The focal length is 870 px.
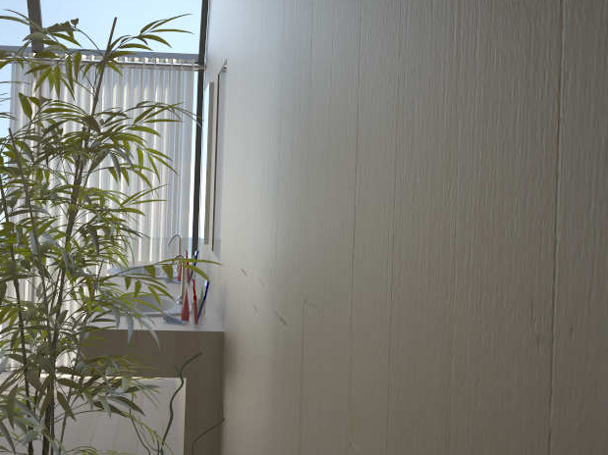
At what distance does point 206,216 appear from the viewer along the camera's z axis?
4.62 metres

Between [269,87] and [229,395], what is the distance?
4.20ft

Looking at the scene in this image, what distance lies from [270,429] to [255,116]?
0.86 meters

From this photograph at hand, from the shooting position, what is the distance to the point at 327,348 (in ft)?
4.03

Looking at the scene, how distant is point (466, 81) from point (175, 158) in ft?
16.7

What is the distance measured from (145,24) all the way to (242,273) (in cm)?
1384

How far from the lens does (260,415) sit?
2.01 m

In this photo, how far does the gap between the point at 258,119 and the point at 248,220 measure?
12.6 inches

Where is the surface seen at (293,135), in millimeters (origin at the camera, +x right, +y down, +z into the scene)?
(-20, -170, 1608)

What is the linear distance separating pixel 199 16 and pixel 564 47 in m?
15.7

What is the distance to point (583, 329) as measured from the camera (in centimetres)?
50

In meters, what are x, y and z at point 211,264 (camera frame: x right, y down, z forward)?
(-0.45, 0.18, 4.23)

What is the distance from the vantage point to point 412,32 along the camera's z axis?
2.75ft

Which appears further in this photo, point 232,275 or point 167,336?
point 167,336

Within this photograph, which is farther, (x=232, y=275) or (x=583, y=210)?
(x=232, y=275)

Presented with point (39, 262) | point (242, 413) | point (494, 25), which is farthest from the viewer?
point (242, 413)

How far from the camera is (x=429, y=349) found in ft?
2.53

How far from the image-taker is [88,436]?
175 inches

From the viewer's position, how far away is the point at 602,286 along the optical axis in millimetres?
475

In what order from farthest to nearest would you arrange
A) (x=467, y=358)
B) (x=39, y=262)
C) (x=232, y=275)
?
1. (x=232, y=275)
2. (x=39, y=262)
3. (x=467, y=358)

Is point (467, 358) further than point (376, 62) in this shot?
No

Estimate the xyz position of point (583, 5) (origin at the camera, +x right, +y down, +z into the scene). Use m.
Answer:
(0.16, -0.13, 0.50)

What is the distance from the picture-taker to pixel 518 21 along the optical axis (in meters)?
0.59
